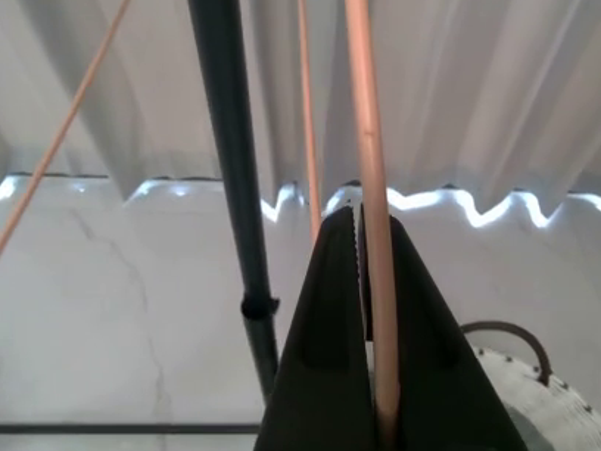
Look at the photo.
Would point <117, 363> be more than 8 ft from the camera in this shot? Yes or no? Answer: No.
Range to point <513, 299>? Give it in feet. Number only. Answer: 4.0
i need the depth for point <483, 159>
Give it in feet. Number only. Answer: 4.1
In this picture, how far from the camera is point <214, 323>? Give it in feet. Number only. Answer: 3.9
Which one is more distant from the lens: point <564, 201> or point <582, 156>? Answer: point <564, 201>
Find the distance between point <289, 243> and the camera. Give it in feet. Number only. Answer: 4.3
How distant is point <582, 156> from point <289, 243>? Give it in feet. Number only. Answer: 2.6
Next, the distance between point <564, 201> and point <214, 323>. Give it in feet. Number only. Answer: 3.5
